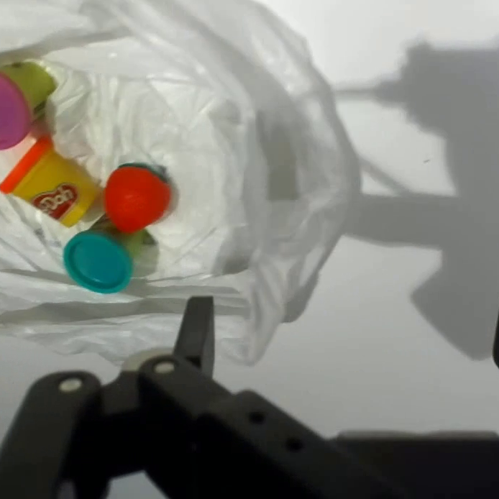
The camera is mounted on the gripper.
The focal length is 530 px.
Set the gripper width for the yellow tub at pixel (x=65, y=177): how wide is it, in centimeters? It's about 5.7 cm across.
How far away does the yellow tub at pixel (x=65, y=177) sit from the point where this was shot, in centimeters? Depth: 37.1 cm.
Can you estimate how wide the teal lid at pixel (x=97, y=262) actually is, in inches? It measures about 2.0 in.
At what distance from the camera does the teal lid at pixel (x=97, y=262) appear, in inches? I'd estimate 14.9 in.
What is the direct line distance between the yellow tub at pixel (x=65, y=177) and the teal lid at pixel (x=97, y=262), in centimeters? I get 6.4 cm.
